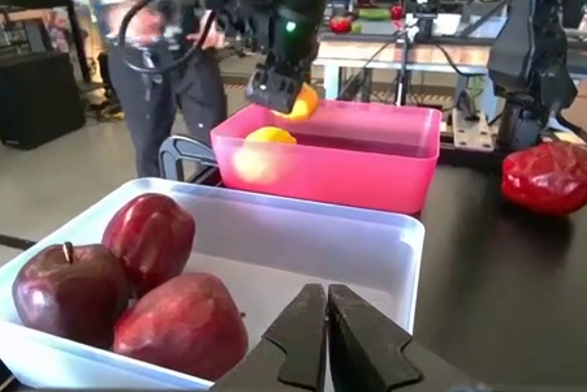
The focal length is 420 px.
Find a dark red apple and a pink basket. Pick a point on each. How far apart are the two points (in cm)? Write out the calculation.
Dark red apple: pixel (181, 332), depth ≈ 23.7 cm
Pink basket: pixel (361, 159), depth ≈ 42.9 cm
Gap in the image plane ≈ 18.7 cm
Depth gap = 42.9 − 23.7 = 19.2 cm
Straight-line distance = √(gap in the image plane² + depth gap²) = √(18.7² + 19.2²) = 26.8 cm
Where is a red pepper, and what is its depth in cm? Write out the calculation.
Pixel: (546, 171)
Edges: (547, 143), (547, 214)
Size in the image = 214 − 143 = 71 px
Actual size ≈ 7.1 cm
Distance = focal length × actual size / size in the image = 420 × 7.1 / 71 = 42.0 cm
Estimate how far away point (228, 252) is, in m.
0.384
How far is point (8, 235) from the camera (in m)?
2.048
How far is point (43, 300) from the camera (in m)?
0.247
